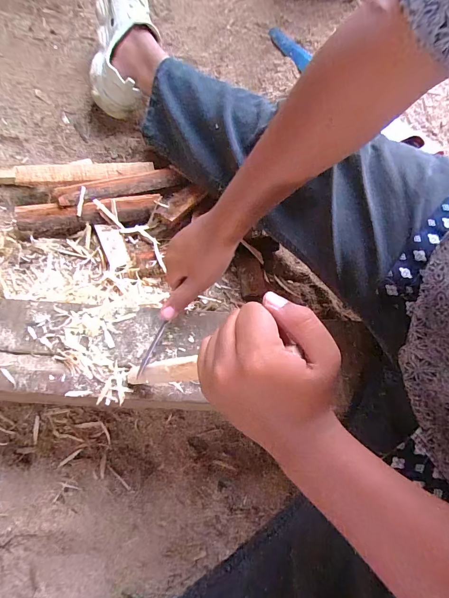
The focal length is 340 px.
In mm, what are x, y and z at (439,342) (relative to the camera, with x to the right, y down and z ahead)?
(196, 40, 306)

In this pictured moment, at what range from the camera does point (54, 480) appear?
496 mm

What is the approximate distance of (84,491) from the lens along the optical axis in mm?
491

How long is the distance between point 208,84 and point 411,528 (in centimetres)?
63.7

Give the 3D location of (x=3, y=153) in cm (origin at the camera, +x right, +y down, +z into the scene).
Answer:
(-42.8, -28.1, 64.9)

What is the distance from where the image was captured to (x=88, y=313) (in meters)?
0.432

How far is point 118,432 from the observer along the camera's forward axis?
0.503m

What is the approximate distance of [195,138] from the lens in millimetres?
546

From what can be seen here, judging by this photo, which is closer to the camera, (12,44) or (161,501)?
(161,501)

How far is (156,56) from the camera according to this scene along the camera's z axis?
2.084ft

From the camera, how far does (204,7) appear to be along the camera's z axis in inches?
31.05

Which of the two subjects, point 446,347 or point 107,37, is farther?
point 107,37

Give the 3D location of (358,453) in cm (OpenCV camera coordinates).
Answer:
(9.6, 11.1, 24.2)

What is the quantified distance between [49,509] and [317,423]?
45.2cm

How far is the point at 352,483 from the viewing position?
23.5 centimetres

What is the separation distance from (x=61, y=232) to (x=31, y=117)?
283 mm

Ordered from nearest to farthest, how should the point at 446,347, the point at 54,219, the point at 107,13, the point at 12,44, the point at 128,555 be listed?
the point at 446,347 → the point at 128,555 → the point at 54,219 → the point at 107,13 → the point at 12,44

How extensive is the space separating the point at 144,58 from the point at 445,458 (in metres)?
0.749

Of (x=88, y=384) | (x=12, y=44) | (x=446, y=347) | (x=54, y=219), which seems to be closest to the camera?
(x=446, y=347)

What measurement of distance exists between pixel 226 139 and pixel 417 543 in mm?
537

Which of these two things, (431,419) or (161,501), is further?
(161,501)

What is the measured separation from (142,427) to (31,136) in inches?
23.59

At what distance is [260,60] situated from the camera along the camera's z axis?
75.6cm
